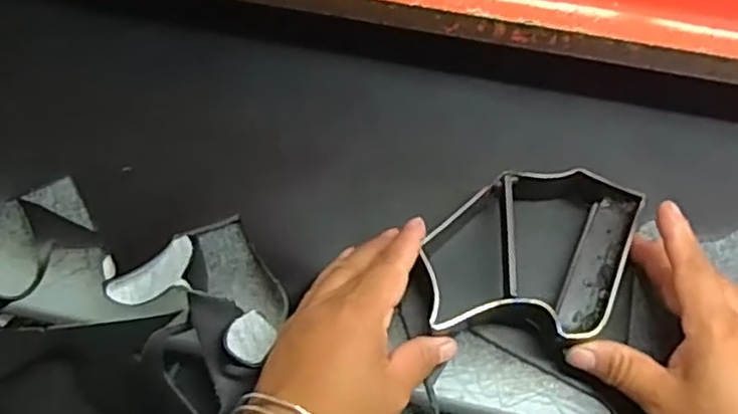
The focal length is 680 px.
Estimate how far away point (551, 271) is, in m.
0.40
